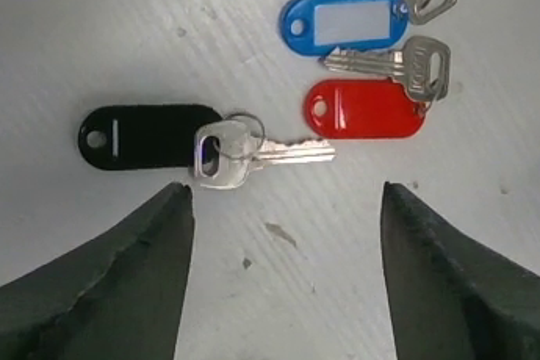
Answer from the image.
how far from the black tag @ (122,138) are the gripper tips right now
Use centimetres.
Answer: 7.8 centimeters
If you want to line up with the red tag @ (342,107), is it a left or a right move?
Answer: right
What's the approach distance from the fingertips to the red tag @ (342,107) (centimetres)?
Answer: 6.7 centimeters
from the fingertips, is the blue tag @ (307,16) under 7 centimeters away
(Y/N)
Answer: N
